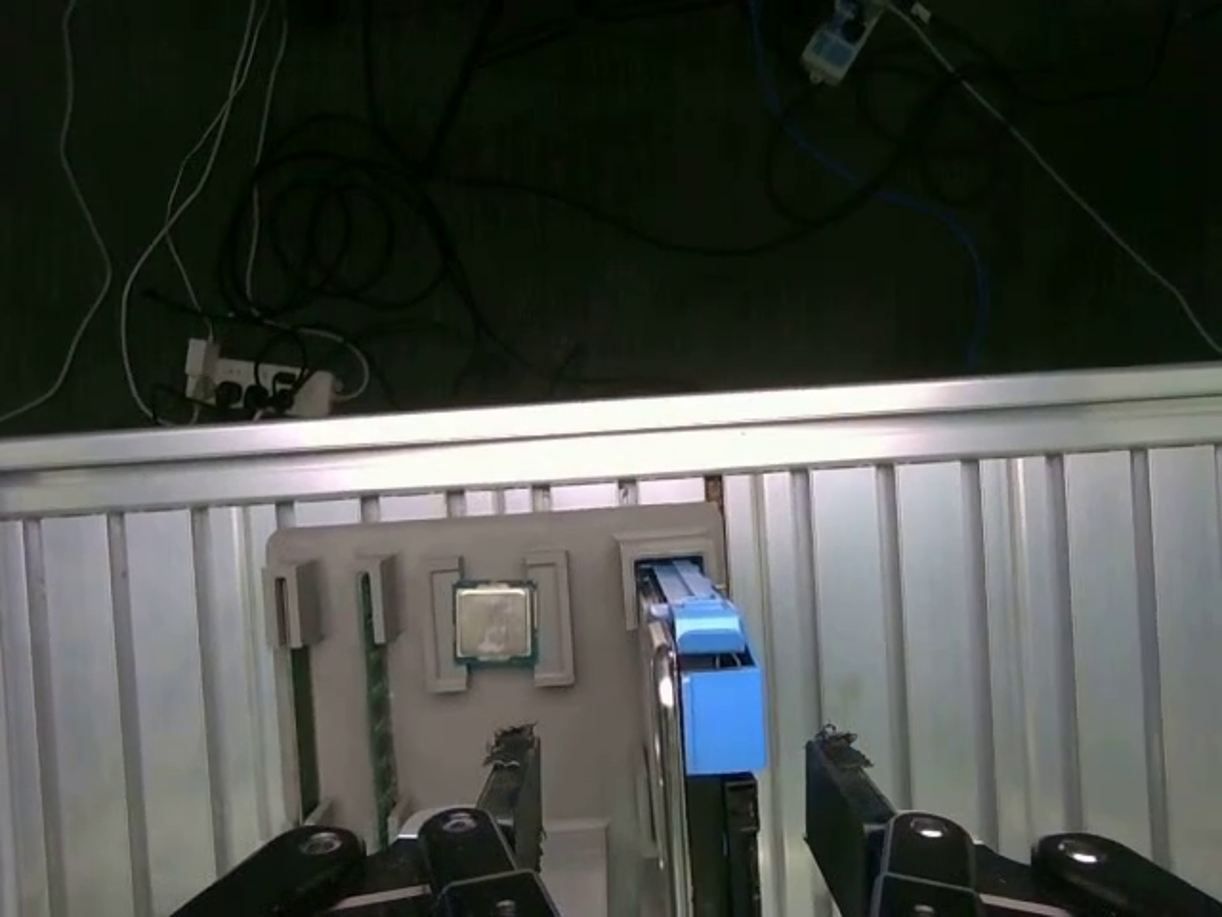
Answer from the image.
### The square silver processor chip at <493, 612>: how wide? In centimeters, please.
3.4 cm

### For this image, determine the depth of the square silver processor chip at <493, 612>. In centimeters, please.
32.7 cm

